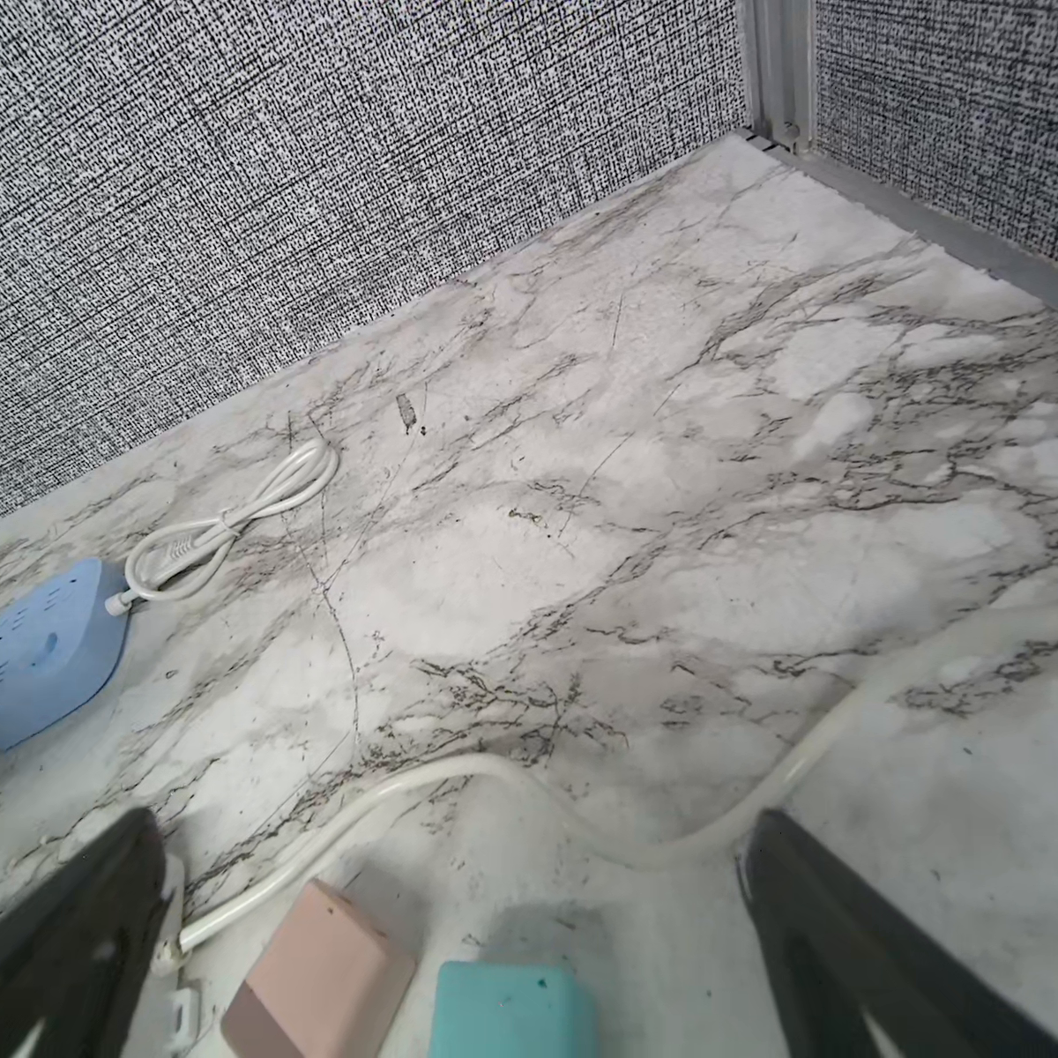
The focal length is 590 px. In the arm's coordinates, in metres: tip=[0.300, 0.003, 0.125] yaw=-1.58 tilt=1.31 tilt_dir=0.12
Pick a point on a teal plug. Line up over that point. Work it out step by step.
Teal plug: at (510, 1011)
Where the gripper would land: (634, 999)
Error right in the picture: about -0.029 m
Error up in the picture: about -0.004 m
Picture right, in the arm's axes = (cos(yaw), sin(yaw)) = (cos(-1.58), sin(-1.58)) = (-0.009, -1.000)
Picture up, in the arm's axes = (-sin(yaw), cos(yaw)) = (1.000, -0.009)
Move = error right * picture right + error up * picture up = -0.029 * (-0.009, -1.000) + (-0.004) * (1.000, -0.009) = (-0.004, 0.029) m
New position = tip + move = (0.300, 0.003) + (-0.004, 0.029) = (0.296, 0.032) m
Length of the move = sqrt((-0.004)^2 + 0.029^2) = 0.029 m
Already lined up (within 0.02 m)? 0.029 >= 0.02, so no
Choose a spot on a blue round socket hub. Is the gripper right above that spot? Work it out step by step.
Blue round socket hub: at (46, 659)
Where the gripper would land: (634, 999)
Error right in the picture: about -0.310 m
Error up in the picture: about 0.163 m
Picture right, in the arm's axes = (cos(yaw), sin(yaw)) = (cos(-1.58), sin(-1.58)) = (-0.009, -1.000)
Picture up, in the arm's axes = (-sin(yaw), cos(yaw)) = (1.000, -0.009)
Move = error right * picture right + error up * picture up = -0.310 * (-0.009, -1.000) + 0.163 * (1.000, -0.009) = (0.166, 0.309) m
New position = tip + move = (0.300, 0.003) + (0.166, 0.309) = (0.466, 0.312) m
Length of the move = sqrt(0.166^2 + 0.309^2) = 0.351 m
Lined up (within 0.02 m)? 0.351 >= 0.02, so no
